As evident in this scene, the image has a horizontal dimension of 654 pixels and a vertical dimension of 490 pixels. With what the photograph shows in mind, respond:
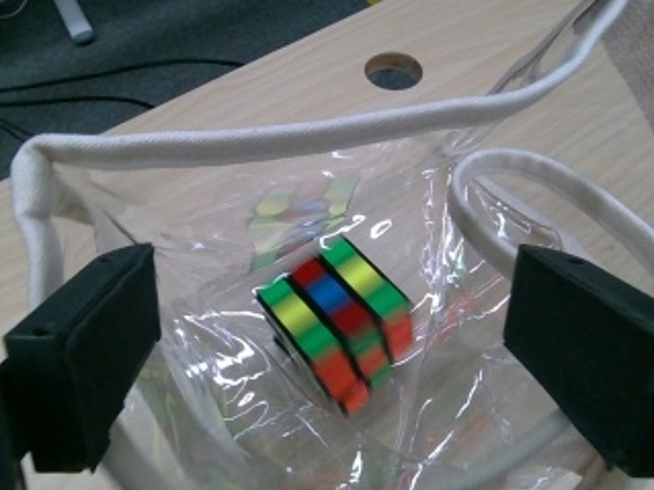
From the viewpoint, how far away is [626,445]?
2.75 inches

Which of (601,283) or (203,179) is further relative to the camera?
(203,179)

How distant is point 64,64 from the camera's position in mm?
1329

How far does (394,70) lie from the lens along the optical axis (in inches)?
16.13

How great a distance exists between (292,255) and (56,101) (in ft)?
4.277

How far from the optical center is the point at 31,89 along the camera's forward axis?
1.273m

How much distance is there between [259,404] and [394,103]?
26.0 cm

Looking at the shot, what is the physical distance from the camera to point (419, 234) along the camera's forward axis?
0.299 meters

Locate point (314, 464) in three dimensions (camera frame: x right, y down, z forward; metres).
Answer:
(-0.007, 0.114, 0.230)

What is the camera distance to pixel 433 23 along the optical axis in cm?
42.8

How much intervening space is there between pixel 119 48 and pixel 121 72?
12.3 cm

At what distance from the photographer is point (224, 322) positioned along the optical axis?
0.852 feet

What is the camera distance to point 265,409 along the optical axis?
24.0 cm

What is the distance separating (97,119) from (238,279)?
1.172 meters

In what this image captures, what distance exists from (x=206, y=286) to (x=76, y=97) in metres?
1.277

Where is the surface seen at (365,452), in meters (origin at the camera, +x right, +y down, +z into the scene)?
(0.020, 0.107, 0.232)

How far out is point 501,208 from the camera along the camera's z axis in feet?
1.037

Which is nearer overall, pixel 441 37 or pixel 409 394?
pixel 409 394

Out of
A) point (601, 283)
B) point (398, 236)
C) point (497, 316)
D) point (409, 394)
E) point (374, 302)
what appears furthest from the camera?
point (398, 236)

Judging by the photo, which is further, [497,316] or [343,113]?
[343,113]

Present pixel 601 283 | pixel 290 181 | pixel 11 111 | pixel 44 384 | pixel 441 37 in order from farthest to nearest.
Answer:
1. pixel 11 111
2. pixel 441 37
3. pixel 290 181
4. pixel 601 283
5. pixel 44 384

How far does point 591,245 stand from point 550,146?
0.087 metres

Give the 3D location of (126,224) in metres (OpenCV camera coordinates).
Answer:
(-0.142, -0.015, 0.305)
